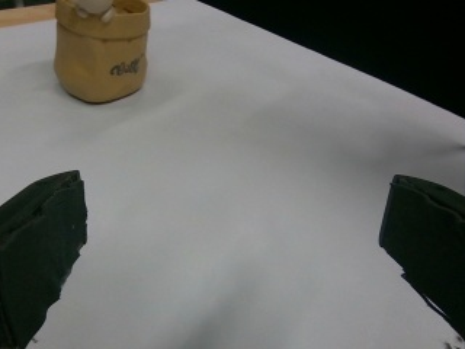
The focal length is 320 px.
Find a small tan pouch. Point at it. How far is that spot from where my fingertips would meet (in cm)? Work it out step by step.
Where the fingertips would meet: at (230, 195), depth: about 11.4 cm
Small tan pouch: at (99, 60), depth: about 26.0 cm
Forward = object depth - fingertip depth = 26.0 - 11.4 = 14.6 cm
Right of the fingertips: about -9.6 cm
Down from the fingertips: about -10.2 cm
Distance = sqrt(forward^2 + right^2 + down^2) = sqrt(14.6^2 + (-9.6)^2 + (-10.2)^2) = 20.2 cm
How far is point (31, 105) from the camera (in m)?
0.269
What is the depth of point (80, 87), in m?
0.275
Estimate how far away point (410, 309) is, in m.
0.200
